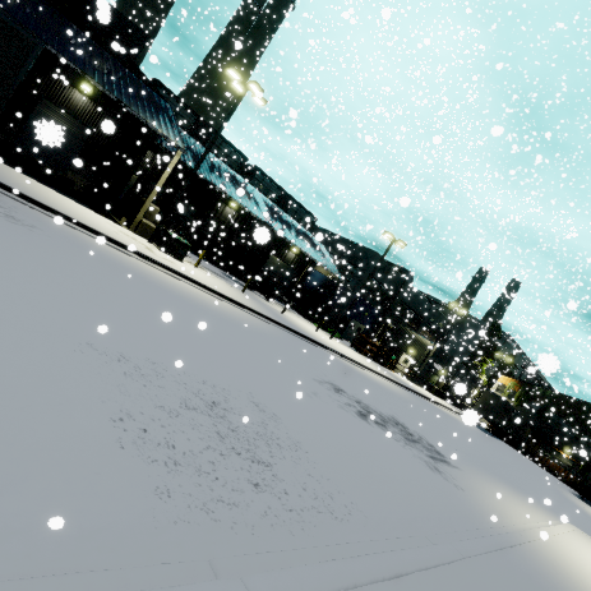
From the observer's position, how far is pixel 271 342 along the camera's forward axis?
17.3 m

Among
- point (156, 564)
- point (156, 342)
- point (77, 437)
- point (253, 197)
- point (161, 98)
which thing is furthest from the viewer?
point (253, 197)

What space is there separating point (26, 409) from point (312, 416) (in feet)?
23.0

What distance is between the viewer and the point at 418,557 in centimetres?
564

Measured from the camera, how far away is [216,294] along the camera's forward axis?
67.0ft

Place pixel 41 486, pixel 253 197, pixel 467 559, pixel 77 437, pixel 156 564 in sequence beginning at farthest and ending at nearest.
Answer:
pixel 253 197, pixel 467 559, pixel 77 437, pixel 41 486, pixel 156 564

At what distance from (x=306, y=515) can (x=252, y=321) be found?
1445 cm

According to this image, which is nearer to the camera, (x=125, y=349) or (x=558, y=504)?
(x=125, y=349)

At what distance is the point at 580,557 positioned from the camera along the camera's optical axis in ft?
38.7

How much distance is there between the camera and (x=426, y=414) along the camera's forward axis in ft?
86.8

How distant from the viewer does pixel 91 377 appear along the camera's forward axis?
5.99m

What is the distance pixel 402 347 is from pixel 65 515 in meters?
45.9

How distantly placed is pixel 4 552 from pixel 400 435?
13569mm

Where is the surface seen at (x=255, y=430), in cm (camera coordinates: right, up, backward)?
(-70, -250, -750)

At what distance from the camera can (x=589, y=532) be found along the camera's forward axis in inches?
760

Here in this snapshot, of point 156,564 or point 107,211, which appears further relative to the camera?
point 107,211

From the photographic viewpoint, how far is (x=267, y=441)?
7.37m

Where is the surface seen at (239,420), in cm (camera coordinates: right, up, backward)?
(-100, -231, -752)

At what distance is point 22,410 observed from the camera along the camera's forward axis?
14.8 ft

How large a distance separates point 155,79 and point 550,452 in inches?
2398

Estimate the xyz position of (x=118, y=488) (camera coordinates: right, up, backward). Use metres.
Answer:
(-1.75, -1.93, -4.16)

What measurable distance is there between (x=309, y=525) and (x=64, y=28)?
2743 cm

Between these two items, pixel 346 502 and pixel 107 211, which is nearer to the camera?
pixel 346 502
